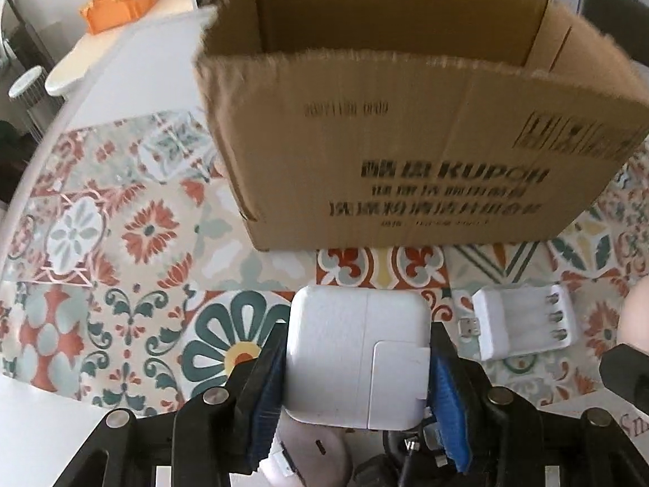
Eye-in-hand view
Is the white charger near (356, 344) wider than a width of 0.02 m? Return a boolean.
True
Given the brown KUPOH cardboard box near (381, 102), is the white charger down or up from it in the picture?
down
